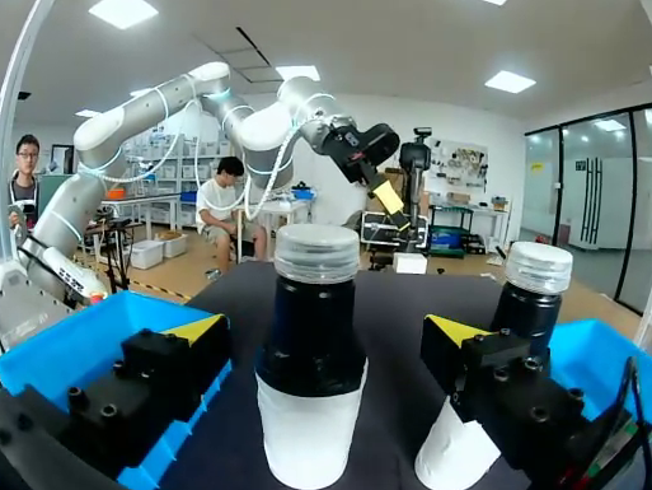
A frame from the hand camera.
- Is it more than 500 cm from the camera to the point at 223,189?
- No.
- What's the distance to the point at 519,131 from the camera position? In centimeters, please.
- It's roughly 362 cm from the lens.
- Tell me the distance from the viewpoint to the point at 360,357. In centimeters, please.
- Close to 13 cm.
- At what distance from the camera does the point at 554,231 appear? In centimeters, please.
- Roughly 304 cm.
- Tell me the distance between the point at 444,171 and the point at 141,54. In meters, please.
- Estimated: 4.84 m.
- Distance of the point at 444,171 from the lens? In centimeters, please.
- Depth: 402 cm.
